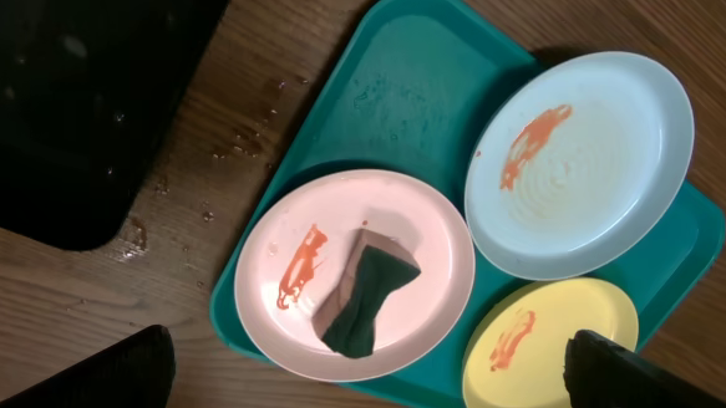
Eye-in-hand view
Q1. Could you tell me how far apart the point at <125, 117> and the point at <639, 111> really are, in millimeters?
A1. Around 365 mm.

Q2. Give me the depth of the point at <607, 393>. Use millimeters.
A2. Approximately 79 mm.

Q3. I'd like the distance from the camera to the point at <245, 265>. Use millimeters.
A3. The camera is 302 mm from the point at <245, 265>.

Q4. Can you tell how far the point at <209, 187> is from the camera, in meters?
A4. It's 0.286 m away.

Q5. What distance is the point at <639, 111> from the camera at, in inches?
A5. 11.9 in, roughly.

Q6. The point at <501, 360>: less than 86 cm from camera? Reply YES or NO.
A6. YES

